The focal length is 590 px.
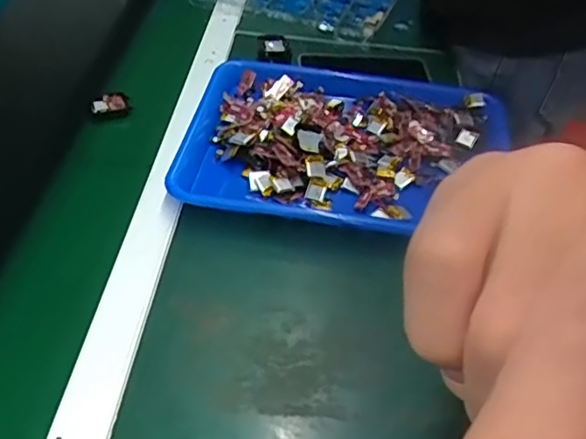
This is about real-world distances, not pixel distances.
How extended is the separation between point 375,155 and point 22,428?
39.8 cm

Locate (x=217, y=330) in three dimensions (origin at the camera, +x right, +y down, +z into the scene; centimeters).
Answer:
(-6.0, 8.8, 46.8)

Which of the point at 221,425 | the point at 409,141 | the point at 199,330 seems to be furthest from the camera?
the point at 409,141

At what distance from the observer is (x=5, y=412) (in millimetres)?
443

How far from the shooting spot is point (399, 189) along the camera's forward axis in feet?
1.897

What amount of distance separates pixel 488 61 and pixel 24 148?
1.776 ft

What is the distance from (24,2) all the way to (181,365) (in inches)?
60.56

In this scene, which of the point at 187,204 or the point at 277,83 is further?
the point at 277,83

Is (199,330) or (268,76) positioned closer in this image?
(199,330)

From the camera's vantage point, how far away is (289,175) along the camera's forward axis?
0.568m

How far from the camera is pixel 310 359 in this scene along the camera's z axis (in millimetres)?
452

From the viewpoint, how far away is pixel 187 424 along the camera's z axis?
408 millimetres

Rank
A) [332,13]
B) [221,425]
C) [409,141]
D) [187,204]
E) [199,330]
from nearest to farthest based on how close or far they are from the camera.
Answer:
[221,425] < [199,330] < [187,204] < [409,141] < [332,13]

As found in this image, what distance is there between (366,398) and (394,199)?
0.649ft

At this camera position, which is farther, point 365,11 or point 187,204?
point 365,11

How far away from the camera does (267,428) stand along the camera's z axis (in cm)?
41.2

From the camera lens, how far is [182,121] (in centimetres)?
62.7

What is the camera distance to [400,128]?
63.3cm

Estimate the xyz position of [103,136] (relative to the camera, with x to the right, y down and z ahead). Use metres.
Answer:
(-0.205, -0.089, 0.639)

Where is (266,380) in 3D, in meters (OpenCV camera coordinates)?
(-0.020, 0.119, 0.436)

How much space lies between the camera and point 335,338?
18.58 inches

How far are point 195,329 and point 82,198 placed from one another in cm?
21.7

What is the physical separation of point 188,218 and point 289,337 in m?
0.150
